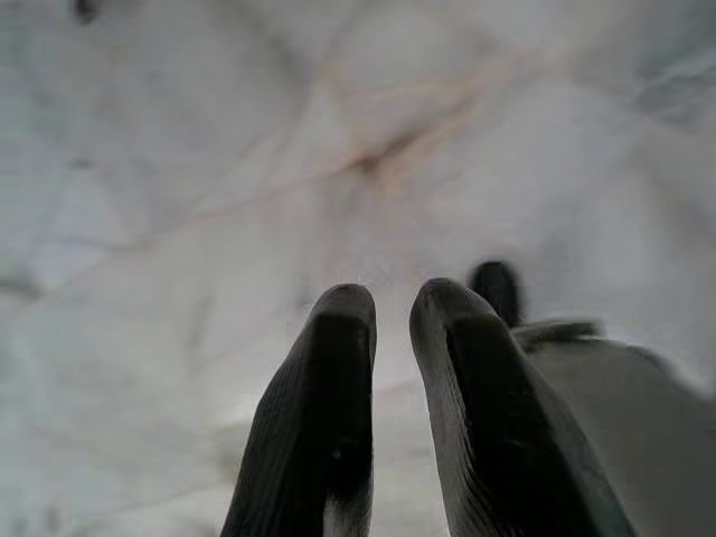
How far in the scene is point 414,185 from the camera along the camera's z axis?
641 millimetres

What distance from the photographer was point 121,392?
2.525ft

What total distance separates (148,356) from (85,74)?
48.8 cm

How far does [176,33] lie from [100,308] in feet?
1.560

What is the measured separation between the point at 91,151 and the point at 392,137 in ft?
1.685

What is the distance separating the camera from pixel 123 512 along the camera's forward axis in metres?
0.781

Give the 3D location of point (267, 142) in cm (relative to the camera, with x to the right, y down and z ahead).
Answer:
(-14.8, -19.2, 70.8)

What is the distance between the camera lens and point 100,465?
78.4cm

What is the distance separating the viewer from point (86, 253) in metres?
0.770

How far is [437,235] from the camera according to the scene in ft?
2.084

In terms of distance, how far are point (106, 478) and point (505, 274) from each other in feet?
2.439

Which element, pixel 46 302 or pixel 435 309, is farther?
pixel 46 302

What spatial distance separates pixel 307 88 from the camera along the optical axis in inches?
27.27

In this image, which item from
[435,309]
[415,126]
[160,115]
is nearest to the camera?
[435,309]

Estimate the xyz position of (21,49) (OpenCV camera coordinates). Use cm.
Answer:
(-59.2, -37.6, 79.0)

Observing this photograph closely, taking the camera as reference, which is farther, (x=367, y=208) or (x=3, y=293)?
(x=3, y=293)

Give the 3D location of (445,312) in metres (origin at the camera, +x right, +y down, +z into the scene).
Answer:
(0.014, 0.008, 0.078)

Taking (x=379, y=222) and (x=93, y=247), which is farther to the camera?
(x=93, y=247)

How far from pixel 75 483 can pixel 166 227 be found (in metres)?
0.481

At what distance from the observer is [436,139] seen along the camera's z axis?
24.89 inches

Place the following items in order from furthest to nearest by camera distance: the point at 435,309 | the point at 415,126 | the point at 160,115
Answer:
the point at 160,115
the point at 415,126
the point at 435,309

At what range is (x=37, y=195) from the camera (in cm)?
78.4

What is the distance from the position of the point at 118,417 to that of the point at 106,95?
54.4 cm
